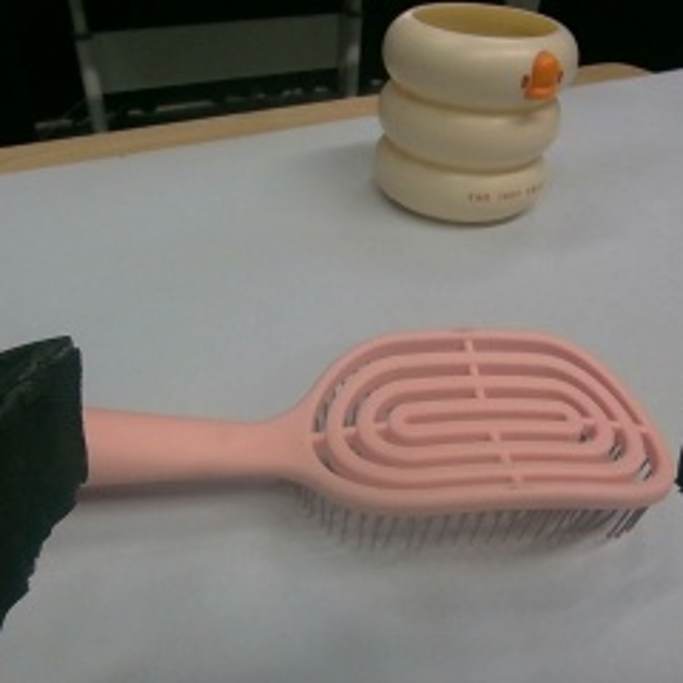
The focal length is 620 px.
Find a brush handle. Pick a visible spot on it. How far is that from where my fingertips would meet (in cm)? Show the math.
Where the fingertips would meet: at (377, 383), depth ≈ 11.4 cm
Brush handle: at (146, 448), depth ≈ 18.5 cm
Forward = object depth - fingertip depth = 18.5 - 11.4 = 7.1 cm
Right of the fingertips ≈ -6.3 cm
Down from the fingertips ≈ 2.4 cm
Total distance = √(forward² + right² + down²) = √(7.1² + (-6.3)² + 2.4²) = 9.8 cm
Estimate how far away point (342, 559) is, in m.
0.19
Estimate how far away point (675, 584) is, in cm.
18.7
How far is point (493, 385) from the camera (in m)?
0.20
